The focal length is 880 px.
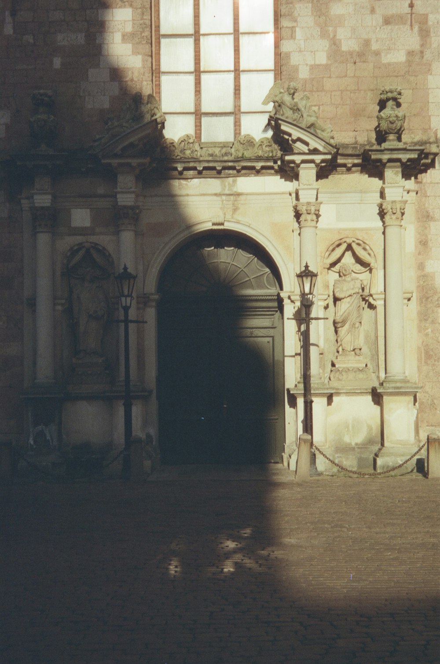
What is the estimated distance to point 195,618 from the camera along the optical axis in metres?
6.98

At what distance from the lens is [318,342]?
627 inches

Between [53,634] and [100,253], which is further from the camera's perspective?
[100,253]

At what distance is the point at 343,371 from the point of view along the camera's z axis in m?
16.0

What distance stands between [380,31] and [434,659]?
1299 centimetres

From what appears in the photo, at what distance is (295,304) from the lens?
1612cm

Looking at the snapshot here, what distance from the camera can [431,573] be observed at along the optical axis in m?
8.19

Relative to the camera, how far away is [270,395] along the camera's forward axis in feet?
54.6

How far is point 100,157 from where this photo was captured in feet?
51.5

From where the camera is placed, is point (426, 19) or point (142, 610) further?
point (426, 19)

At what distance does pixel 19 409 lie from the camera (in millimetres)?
16266

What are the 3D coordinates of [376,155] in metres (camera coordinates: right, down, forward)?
(2.77, -3.13, 15.55)

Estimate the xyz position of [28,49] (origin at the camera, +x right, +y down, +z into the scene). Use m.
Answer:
(-3.58, -5.28, 16.44)

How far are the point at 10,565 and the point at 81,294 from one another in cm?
803

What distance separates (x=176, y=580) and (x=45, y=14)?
1203cm

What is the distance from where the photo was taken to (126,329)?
1485 centimetres

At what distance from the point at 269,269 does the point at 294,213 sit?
4.14 feet

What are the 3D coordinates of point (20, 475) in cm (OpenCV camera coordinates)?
(-353, 254, 1557)

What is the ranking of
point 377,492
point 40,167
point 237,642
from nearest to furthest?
1. point 237,642
2. point 377,492
3. point 40,167

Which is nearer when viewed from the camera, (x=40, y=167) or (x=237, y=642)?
(x=237, y=642)

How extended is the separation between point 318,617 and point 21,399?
10138 millimetres

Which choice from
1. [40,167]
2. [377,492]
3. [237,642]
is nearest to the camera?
[237,642]

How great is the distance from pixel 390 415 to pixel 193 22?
8.28 meters
